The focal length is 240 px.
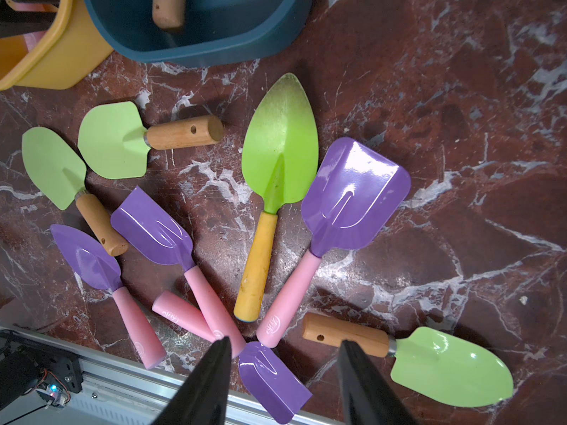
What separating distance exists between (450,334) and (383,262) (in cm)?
8.9

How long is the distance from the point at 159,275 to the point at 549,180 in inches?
15.27

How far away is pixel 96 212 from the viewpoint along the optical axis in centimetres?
27.5

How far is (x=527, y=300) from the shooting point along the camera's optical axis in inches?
7.88

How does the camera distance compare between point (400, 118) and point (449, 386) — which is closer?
point (400, 118)

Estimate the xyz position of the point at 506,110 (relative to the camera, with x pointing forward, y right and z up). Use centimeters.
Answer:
(17.5, 16.3, 6.9)

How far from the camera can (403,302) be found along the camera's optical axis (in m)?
0.229

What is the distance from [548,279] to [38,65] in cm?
45.6

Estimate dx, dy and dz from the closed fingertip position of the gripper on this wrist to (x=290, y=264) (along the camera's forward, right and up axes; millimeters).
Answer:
(155, 6, 1)

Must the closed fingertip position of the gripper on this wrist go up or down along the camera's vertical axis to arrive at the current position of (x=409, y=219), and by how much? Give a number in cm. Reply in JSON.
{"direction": "up", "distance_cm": 4.5}

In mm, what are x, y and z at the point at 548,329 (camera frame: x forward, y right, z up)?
(201, 223, -92)

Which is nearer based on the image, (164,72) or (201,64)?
(201,64)

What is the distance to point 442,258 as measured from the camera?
0.210m

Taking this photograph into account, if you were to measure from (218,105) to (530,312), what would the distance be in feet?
1.063

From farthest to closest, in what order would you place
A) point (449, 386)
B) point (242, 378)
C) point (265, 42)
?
point (242, 378) > point (449, 386) > point (265, 42)

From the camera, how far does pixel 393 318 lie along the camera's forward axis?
0.235 metres

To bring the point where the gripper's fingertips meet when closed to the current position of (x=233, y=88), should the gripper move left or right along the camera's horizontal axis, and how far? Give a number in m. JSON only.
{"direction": "left", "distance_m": 0.047}

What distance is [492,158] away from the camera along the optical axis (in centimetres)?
18.3

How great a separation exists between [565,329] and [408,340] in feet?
0.394

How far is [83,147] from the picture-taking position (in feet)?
0.910

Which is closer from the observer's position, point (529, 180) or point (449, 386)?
point (529, 180)

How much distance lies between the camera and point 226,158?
241 millimetres

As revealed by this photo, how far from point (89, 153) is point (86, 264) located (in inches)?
5.58

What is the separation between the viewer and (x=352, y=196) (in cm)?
20.3

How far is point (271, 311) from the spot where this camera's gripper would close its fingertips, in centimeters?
15.0

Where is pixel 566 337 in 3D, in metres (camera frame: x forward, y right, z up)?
(0.199, 0.236, -0.097)

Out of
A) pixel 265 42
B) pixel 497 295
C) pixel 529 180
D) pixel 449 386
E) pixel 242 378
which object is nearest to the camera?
pixel 265 42
